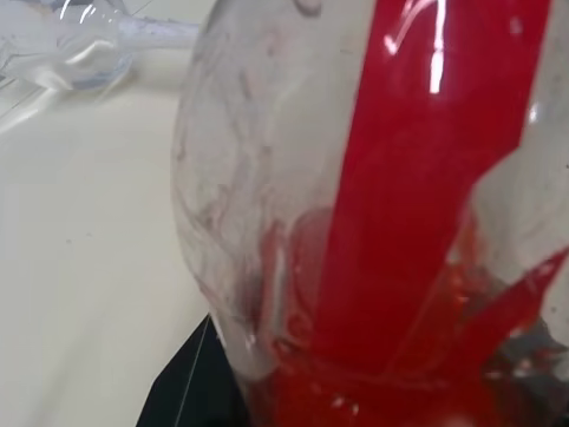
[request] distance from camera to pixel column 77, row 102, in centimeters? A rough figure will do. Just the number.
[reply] 29
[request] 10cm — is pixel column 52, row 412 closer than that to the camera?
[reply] no
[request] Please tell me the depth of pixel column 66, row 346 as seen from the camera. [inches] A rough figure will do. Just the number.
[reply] 7
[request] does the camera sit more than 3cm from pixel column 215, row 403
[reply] yes
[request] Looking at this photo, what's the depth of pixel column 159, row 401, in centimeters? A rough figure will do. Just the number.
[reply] 6
